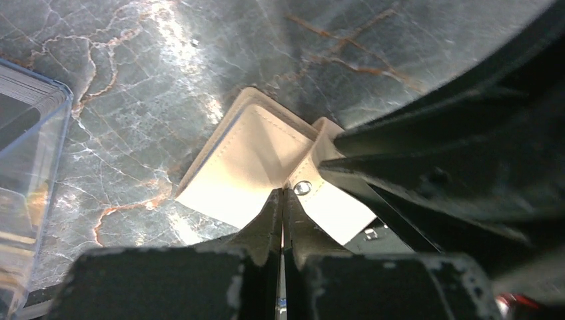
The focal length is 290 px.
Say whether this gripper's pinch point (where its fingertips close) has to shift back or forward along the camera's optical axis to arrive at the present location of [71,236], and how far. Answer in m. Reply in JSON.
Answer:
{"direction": "forward", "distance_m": 0.036}

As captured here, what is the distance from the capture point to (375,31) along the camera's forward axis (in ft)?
0.43

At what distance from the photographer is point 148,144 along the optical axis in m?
0.15

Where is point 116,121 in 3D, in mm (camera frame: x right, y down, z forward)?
(-86, -20, 144)

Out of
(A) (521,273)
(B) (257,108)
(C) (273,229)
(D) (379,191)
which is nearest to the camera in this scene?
(A) (521,273)

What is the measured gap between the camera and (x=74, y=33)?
0.394ft

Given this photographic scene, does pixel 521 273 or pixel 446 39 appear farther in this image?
pixel 446 39

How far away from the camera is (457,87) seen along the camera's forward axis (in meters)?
0.09

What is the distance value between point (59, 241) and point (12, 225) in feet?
0.09

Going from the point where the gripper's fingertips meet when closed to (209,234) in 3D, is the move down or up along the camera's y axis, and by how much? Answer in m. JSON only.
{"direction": "down", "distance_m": 0.031}

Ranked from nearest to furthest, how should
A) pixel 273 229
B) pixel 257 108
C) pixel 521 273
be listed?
pixel 521 273 < pixel 273 229 < pixel 257 108

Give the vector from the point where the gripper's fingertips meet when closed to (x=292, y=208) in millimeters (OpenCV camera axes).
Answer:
(4, 0, -36)

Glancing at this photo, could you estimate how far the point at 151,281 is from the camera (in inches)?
1.23

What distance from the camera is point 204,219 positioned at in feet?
0.62

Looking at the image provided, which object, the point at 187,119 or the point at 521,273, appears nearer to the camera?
the point at 521,273

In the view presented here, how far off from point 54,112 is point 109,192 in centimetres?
6.3

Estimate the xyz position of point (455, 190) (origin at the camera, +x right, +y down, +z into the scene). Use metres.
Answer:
(0.038, 0.007, 0.065)

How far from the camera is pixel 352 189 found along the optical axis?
12.8 cm

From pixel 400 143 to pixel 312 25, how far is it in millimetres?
65

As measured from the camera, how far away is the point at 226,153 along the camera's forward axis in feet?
0.47

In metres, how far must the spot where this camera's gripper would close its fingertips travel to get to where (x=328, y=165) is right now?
0.03

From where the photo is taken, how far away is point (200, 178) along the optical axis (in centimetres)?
15.1

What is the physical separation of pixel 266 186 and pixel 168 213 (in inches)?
2.81

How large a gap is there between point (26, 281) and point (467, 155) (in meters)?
0.28

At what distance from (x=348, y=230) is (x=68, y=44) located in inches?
6.85

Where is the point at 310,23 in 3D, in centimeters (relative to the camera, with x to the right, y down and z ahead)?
(1.0, -6.1, 12.7)
